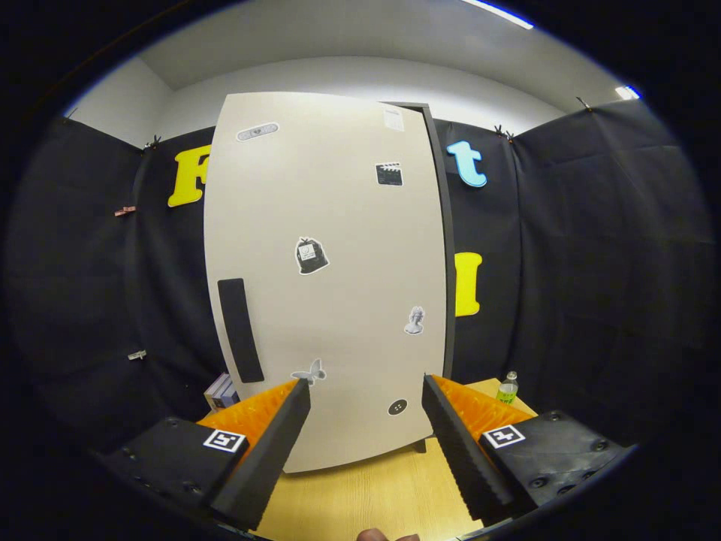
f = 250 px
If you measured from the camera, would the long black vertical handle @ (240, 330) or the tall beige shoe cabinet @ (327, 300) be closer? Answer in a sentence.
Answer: Of the long black vertical handle @ (240, 330) and the tall beige shoe cabinet @ (327, 300), the one in front from the camera's view is the long black vertical handle.
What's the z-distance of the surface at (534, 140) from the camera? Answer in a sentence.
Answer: The estimated depth of the surface at (534, 140) from the camera is 816 mm.
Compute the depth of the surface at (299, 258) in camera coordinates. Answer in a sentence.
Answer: The surface at (299, 258) lies at roughly 297 mm from the camera.
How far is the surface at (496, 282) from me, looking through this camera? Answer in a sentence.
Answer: The surface at (496, 282) is at a depth of 1009 mm.
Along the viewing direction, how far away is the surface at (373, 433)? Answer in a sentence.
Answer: The z-distance from the camera to the surface at (373, 433) is 353 mm.
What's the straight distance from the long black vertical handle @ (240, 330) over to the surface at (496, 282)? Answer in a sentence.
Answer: The real-world distance between the long black vertical handle @ (240, 330) and the surface at (496, 282) is approximately 1068 mm.
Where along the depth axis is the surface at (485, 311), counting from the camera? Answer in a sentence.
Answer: Along the camera's viewing axis, the surface at (485, 311) is 1011 mm out.
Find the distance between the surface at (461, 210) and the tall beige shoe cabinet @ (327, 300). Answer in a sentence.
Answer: The segment joining the surface at (461, 210) and the tall beige shoe cabinet @ (327, 300) has a length of 870 mm.
